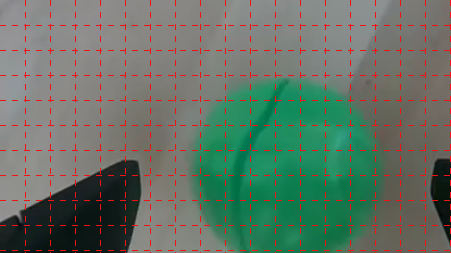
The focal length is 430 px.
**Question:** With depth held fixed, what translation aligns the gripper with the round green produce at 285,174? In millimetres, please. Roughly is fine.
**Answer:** 3 mm to the left; 11 mm up

